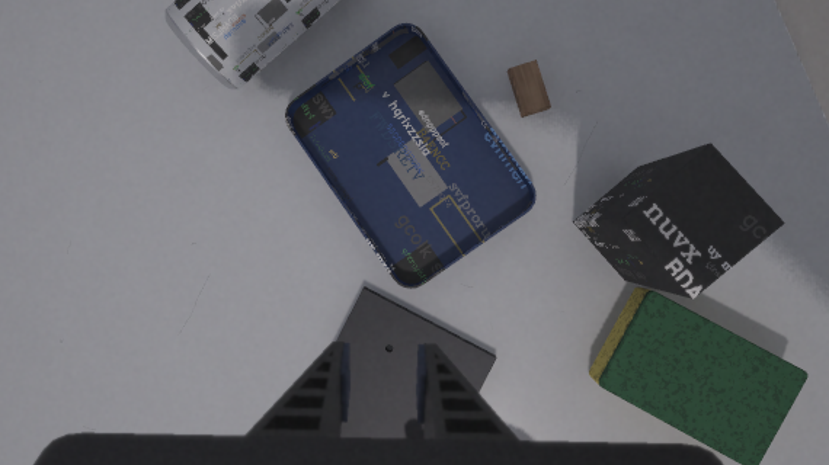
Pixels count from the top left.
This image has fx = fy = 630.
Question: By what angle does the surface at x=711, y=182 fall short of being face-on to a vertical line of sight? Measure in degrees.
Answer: 0 deg

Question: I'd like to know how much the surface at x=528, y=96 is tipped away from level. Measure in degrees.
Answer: 1 deg

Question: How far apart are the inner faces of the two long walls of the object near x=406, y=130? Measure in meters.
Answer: 0.106 m

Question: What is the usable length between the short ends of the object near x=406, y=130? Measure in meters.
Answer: 0.147 m

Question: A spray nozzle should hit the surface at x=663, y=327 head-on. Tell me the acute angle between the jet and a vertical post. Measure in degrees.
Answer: 0 deg

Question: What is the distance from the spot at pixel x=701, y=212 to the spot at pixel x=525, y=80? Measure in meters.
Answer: 0.153 m

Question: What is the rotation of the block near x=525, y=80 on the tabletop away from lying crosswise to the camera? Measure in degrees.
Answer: 73 deg

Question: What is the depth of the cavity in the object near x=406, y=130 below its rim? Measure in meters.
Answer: 0.016 m

